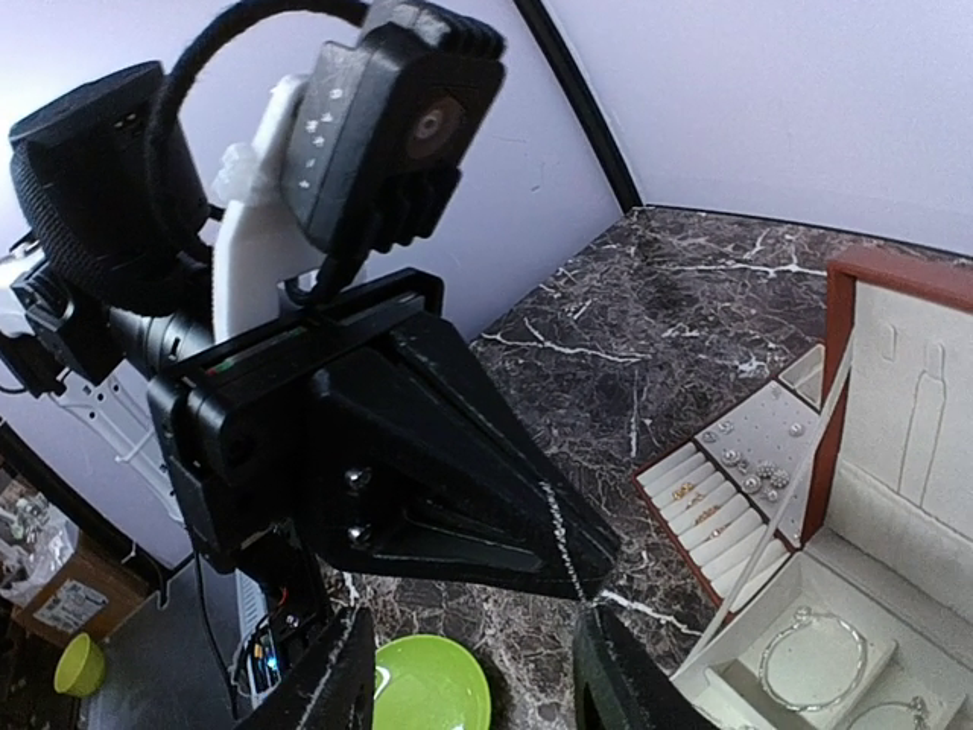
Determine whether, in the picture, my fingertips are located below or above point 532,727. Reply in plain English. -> In the picture, the fingertips are above point 532,727.
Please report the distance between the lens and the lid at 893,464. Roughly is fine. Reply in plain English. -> That's 8 inches.
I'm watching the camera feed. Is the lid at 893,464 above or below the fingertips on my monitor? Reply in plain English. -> In the shot, the lid at 893,464 is above the fingertips.
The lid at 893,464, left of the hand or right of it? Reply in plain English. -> Right, as far as I can tell.
